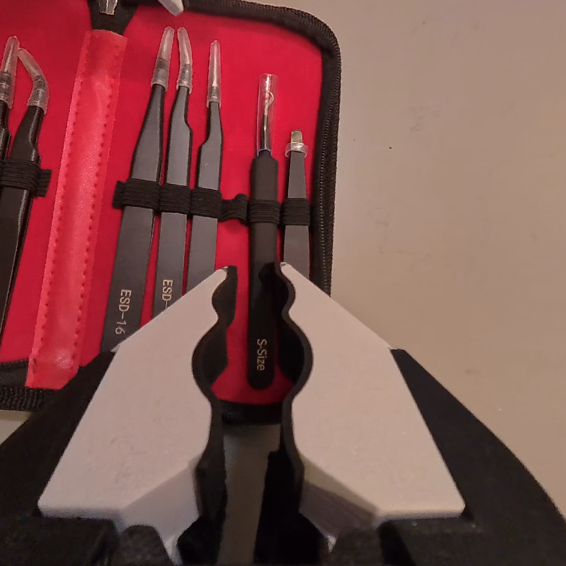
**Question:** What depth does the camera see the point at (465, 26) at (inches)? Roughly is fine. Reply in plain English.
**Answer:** 8 inches from the camera.

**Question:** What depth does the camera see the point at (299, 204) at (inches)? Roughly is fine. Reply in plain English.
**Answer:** 6 inches from the camera.

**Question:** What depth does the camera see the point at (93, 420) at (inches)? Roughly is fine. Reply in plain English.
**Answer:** 3 inches from the camera.

